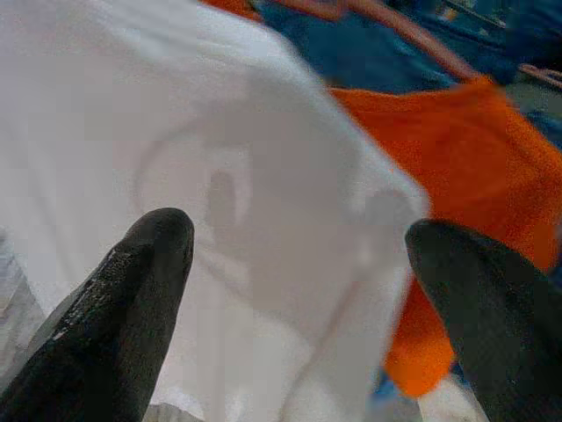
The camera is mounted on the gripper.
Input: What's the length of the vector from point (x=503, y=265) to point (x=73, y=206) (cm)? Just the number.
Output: 33.7
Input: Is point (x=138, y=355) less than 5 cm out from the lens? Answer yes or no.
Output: no
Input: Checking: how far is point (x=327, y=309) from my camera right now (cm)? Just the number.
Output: 23.8
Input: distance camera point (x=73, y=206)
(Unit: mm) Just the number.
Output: 316
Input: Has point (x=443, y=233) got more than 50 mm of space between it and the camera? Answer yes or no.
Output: yes
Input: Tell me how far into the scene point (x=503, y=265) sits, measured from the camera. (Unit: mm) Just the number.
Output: 72
